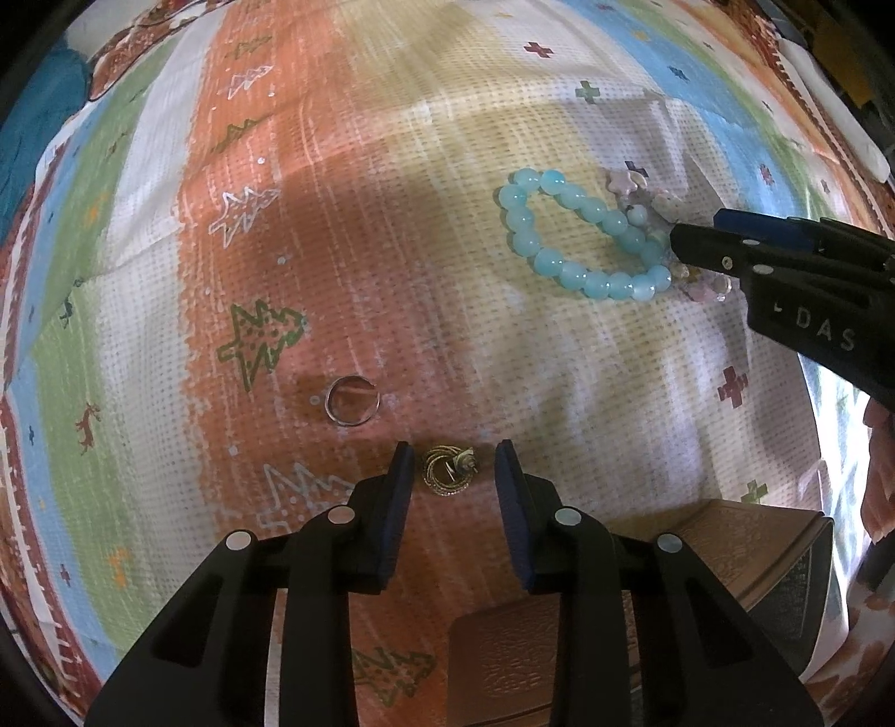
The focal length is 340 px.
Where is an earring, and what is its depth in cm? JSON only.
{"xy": [448, 475], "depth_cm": 11.7}
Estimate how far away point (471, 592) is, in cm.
11.2
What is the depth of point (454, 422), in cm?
12.0
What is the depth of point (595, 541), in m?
0.067
